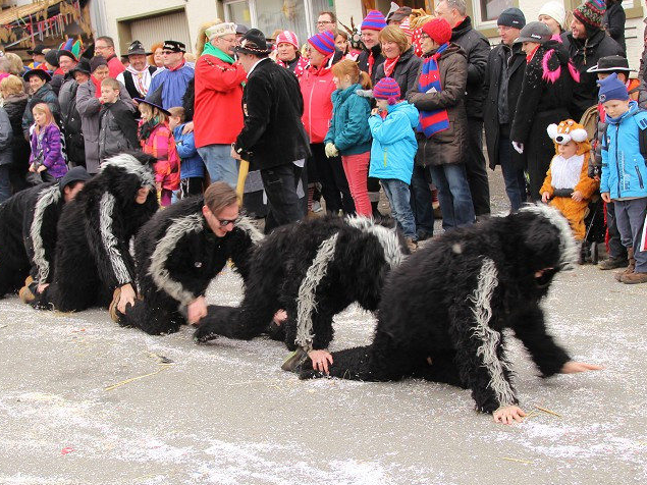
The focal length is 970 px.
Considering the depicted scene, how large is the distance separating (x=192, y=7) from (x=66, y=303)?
1392 centimetres

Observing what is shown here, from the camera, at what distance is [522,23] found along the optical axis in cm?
926

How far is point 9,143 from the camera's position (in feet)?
40.6

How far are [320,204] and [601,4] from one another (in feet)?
14.5

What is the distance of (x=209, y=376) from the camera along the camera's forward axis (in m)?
6.00

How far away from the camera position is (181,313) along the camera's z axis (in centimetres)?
699

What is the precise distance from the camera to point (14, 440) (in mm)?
5087

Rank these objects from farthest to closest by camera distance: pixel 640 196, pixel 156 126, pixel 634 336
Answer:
1. pixel 156 126
2. pixel 640 196
3. pixel 634 336

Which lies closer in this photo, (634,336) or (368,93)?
(634,336)

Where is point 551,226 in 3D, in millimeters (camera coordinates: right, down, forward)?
(1128, -77, 4832)

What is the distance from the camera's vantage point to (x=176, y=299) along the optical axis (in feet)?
22.5

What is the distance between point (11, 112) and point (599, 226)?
7909 millimetres

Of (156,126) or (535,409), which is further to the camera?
(156,126)

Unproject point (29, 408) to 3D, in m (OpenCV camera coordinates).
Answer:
(-1.73, 0.97, 5.61)

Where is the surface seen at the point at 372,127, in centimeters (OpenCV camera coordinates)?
(45, -107, 907)

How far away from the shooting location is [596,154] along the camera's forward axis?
774 centimetres

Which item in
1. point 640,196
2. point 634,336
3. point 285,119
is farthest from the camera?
point 285,119

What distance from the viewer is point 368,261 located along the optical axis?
5.65 m

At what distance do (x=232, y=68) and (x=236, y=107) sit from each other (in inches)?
15.2

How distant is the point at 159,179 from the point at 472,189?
3.37 metres

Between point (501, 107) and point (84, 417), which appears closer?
point (84, 417)

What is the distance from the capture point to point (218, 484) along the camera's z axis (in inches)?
171

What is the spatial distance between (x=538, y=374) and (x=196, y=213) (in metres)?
2.66
